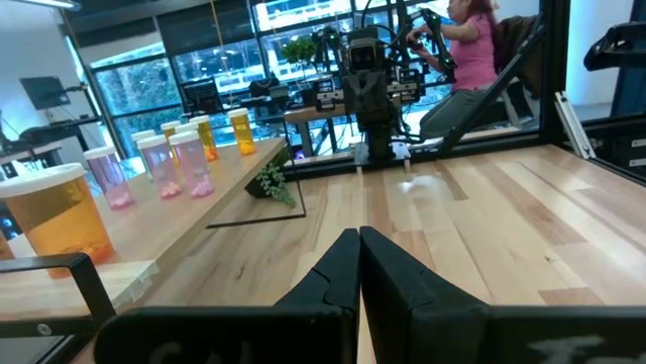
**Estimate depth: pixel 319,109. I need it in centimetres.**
I'd say 58.9 cm.

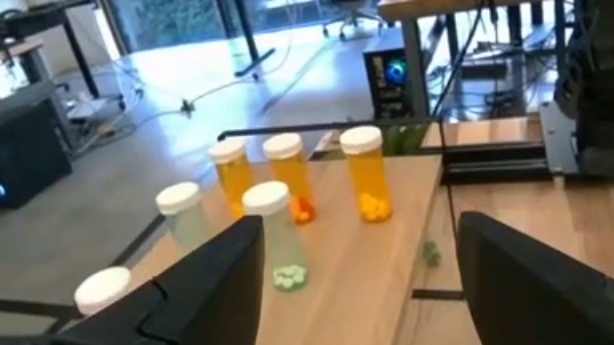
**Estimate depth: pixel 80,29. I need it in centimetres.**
I'd say 433.6 cm.

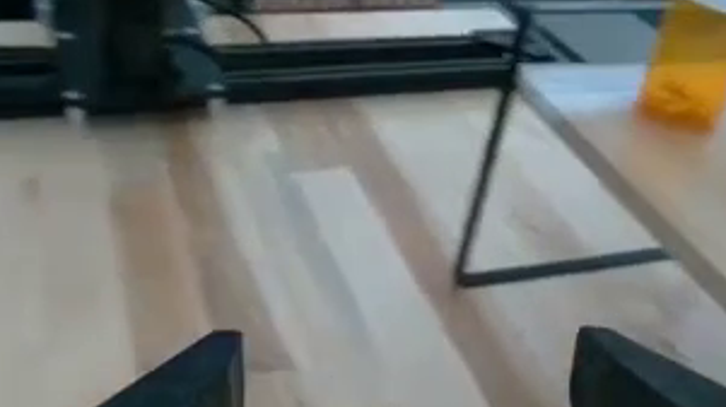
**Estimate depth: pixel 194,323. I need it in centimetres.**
I'd say 43.3 cm.

